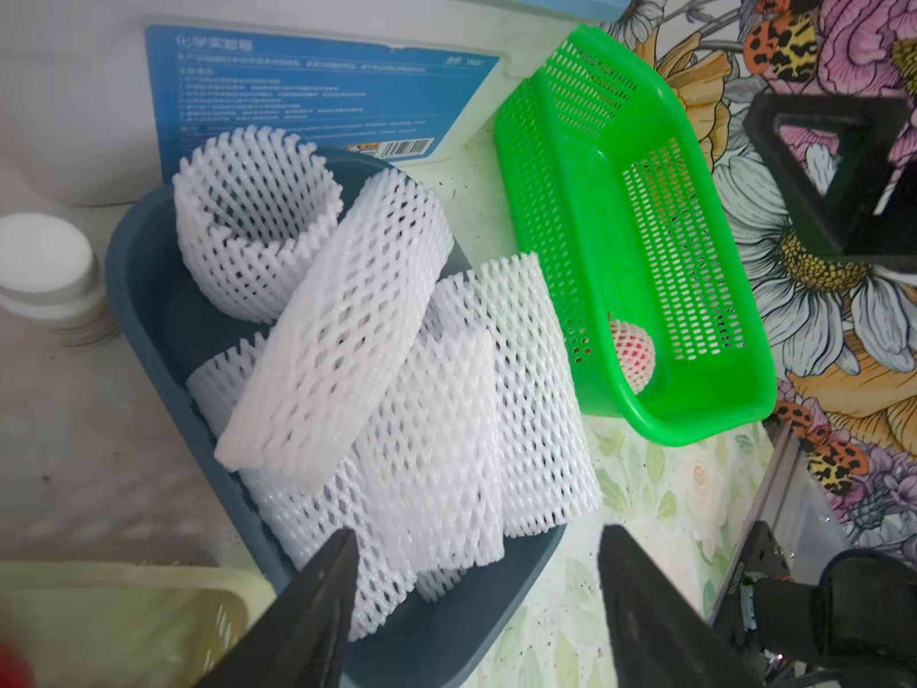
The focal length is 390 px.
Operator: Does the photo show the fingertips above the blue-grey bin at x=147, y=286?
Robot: no
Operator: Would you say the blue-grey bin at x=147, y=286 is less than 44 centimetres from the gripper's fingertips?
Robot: yes
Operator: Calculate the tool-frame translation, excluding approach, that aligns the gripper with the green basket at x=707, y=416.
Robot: right: 17.9 centimetres, then down: 10.7 centimetres
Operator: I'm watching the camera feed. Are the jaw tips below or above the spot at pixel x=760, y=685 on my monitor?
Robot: above
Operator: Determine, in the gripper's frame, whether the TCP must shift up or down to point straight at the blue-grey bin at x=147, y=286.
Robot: up
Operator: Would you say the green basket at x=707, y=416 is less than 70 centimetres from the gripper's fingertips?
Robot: yes
